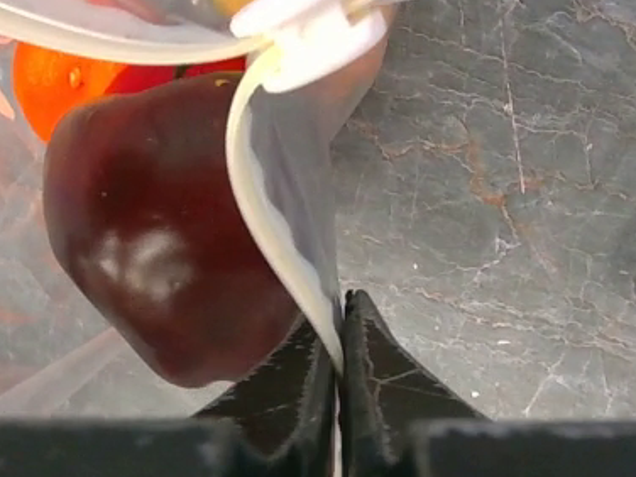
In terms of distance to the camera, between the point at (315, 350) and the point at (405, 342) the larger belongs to the point at (405, 342).
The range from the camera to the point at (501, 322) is 28.4 centimeters.
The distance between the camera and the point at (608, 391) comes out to 27.3 centimeters.
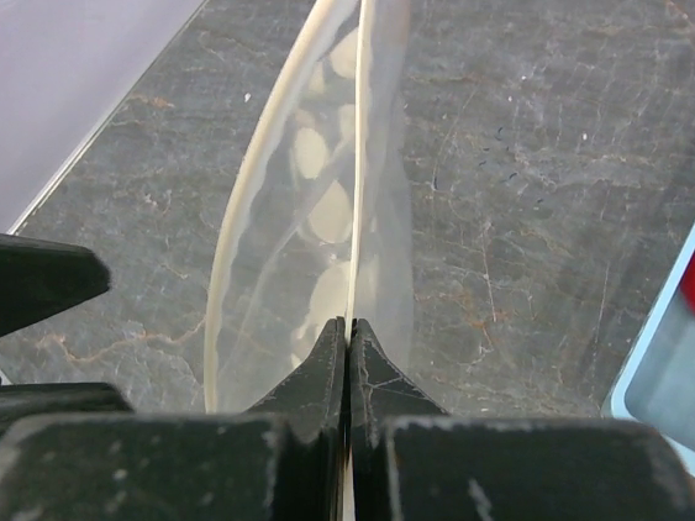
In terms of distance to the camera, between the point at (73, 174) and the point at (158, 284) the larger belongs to the point at (73, 174).
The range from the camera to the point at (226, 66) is 54.0 centimeters.
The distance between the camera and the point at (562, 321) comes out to 34.7 centimeters.
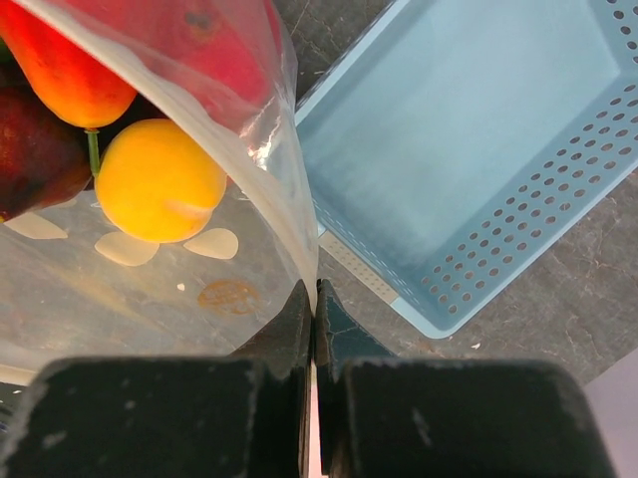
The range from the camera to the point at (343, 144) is 31.8 centimeters.
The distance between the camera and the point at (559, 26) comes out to 31.6 centimeters.
